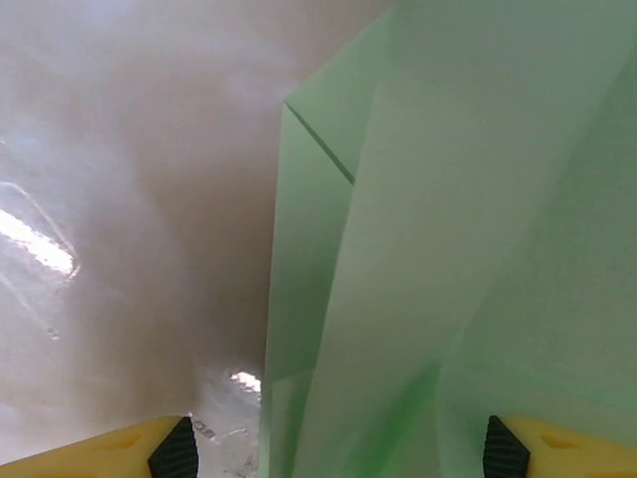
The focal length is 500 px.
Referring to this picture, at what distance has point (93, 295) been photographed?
0.093 metres

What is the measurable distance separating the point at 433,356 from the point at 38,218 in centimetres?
8.0

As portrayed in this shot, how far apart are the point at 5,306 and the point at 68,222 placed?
0.064ft

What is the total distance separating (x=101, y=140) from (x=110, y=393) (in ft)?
0.159

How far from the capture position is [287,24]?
3.33 inches

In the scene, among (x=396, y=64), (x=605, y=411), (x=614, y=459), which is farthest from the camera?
(x=605, y=411)

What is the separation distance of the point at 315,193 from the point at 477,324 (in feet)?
0.149

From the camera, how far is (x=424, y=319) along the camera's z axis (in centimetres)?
10.3

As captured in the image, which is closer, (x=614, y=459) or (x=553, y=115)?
(x=614, y=459)

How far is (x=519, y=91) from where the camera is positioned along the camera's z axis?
0.093 meters

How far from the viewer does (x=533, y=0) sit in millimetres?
89

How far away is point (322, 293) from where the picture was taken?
0.100 metres

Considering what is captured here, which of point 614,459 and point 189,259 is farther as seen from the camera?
point 189,259

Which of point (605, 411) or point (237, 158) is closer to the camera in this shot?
point (237, 158)

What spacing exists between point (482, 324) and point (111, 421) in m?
0.079

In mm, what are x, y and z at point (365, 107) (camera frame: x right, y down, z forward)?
(8, -24, 90)

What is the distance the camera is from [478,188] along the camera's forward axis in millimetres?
97

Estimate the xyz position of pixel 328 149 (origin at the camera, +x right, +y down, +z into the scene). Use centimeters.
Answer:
(0.2, -1.6, 9.1)

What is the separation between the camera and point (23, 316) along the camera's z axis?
92 mm

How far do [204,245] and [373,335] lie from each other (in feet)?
0.126

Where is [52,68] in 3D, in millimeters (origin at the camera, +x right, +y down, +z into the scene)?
(-42, -27, 81)

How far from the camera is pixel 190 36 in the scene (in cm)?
8.3

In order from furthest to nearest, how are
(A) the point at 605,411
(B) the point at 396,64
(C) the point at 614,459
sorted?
(A) the point at 605,411 > (B) the point at 396,64 > (C) the point at 614,459
